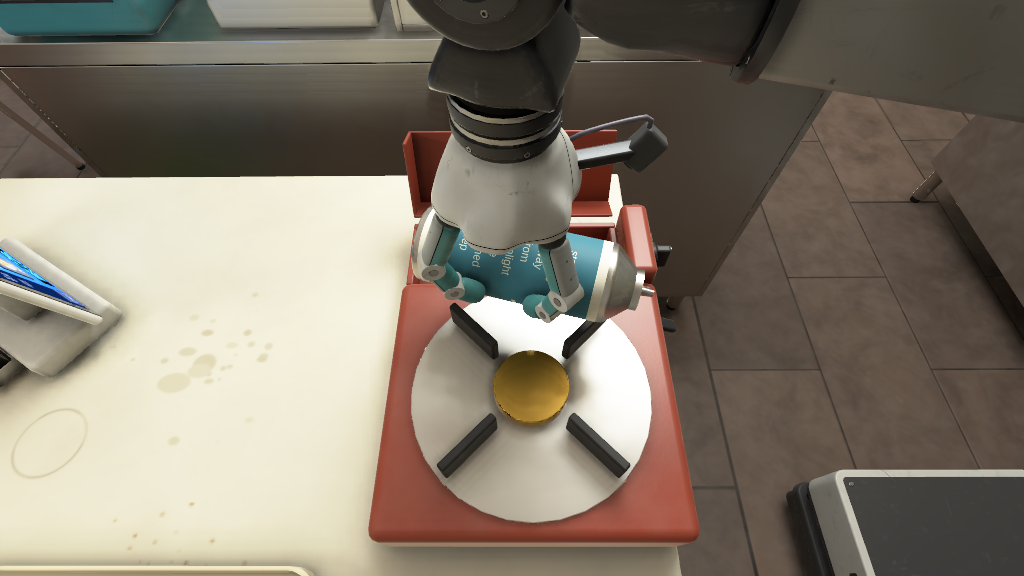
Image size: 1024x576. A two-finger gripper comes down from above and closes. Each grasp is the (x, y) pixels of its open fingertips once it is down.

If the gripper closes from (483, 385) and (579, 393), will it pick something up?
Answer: Yes

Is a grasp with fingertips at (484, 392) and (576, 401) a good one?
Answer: Yes

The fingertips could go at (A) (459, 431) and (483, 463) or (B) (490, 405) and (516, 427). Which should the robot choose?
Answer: A

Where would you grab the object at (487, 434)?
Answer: [[457, 435], [481, 462]]

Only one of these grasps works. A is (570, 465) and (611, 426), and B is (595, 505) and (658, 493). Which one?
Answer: A

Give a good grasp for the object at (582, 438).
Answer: [[582, 461], [605, 435]]

